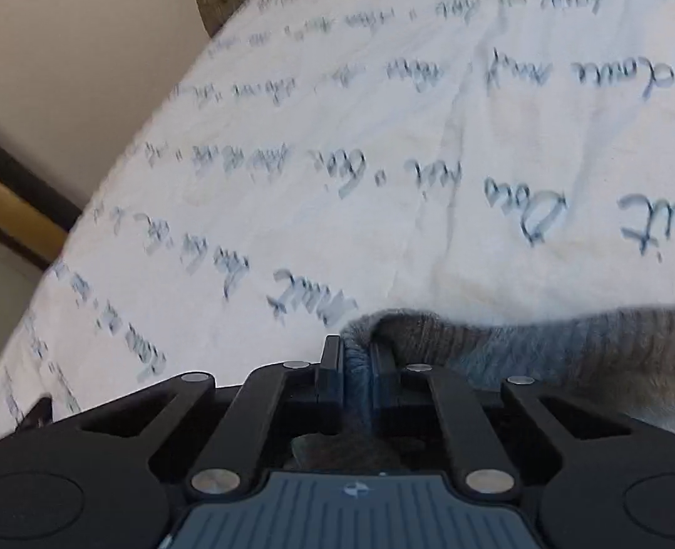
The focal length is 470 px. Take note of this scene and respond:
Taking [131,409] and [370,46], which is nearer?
[131,409]

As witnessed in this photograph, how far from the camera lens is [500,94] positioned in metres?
0.190

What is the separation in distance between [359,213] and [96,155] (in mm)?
785

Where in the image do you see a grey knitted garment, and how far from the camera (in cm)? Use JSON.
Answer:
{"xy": [641, 380], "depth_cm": 9.4}

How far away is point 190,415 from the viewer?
80mm

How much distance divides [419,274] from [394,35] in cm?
17.2

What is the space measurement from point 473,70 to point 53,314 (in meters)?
0.351

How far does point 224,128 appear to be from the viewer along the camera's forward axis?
12.69 inches

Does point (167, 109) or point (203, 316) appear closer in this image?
point (203, 316)

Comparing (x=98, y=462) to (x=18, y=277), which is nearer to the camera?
(x=98, y=462)

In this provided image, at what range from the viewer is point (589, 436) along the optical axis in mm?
72

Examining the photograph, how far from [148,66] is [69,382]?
610mm

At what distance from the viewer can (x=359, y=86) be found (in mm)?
255

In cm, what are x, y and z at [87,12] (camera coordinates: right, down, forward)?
(-41.8, -41.7, 59.9)

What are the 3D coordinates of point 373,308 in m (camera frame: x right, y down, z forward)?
(0.014, 0.013, 0.180)

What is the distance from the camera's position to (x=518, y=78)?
0.189 metres

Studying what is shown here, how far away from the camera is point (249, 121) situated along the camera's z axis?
1.005 ft

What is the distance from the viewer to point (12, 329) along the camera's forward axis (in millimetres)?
898
